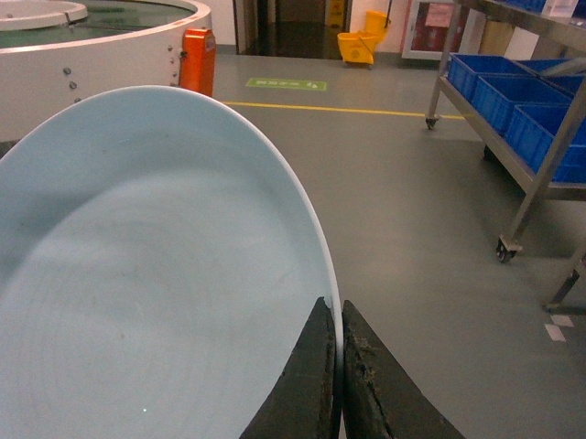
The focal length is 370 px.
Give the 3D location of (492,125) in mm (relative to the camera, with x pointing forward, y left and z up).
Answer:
(1815, -965, 506)

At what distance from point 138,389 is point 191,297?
35 millimetres

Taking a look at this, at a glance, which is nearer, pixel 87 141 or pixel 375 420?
pixel 375 420

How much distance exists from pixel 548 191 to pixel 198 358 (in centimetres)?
159.6

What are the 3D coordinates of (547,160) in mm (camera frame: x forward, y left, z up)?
(1315, -899, 242)

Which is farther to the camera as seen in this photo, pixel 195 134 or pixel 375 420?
pixel 195 134

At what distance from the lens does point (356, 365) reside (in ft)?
0.246

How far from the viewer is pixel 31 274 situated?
0.486ft

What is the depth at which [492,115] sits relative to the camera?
71.57 inches

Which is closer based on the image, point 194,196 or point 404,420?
point 404,420

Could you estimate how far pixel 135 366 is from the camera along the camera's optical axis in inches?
4.99

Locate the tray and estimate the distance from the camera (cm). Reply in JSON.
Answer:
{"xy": [157, 275], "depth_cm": 13.6}

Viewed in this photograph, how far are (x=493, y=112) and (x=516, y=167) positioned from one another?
442 millimetres

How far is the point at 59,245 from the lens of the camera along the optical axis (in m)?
0.151

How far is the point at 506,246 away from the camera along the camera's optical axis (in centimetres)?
154.3

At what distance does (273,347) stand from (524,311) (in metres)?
1.557

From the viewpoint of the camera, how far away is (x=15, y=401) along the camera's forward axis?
5.19 inches

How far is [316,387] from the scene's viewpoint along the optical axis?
2.67 inches
